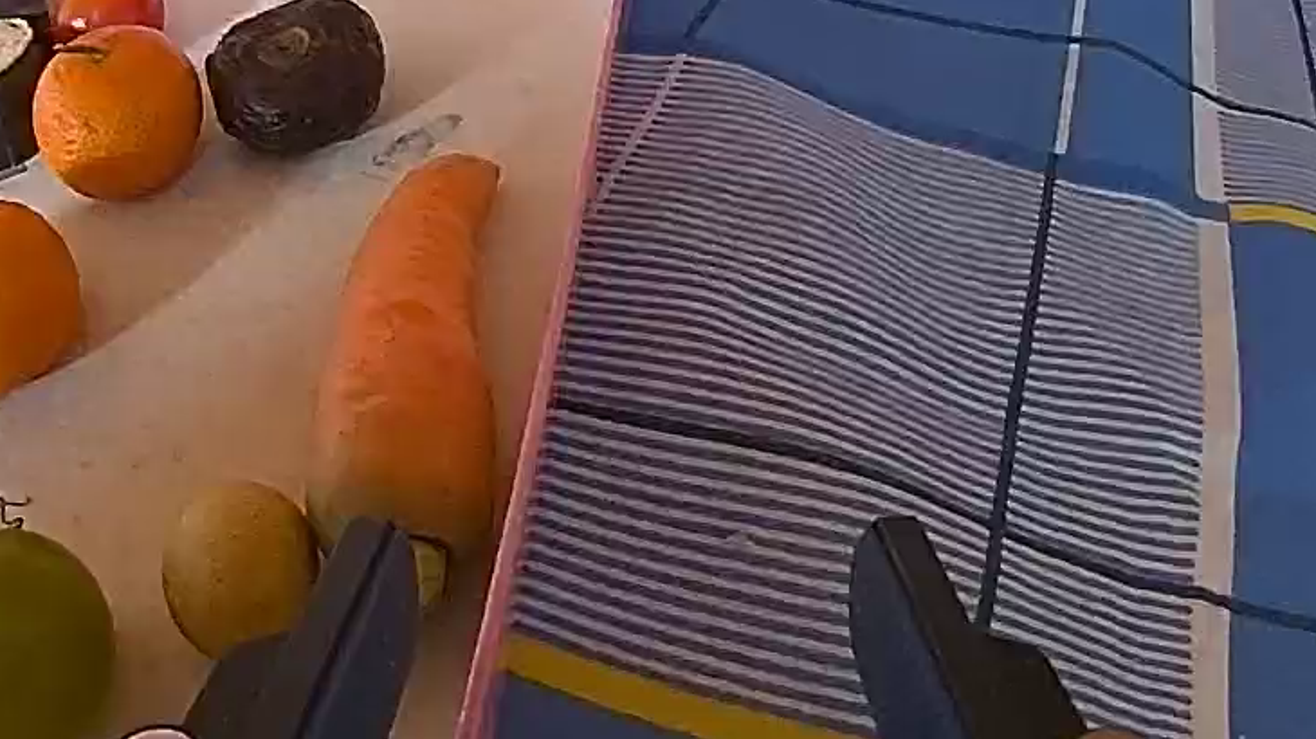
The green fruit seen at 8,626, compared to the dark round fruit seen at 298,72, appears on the left side in the image.
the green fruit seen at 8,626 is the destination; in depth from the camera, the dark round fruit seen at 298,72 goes closer
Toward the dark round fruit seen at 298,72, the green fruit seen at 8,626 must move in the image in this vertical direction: up.
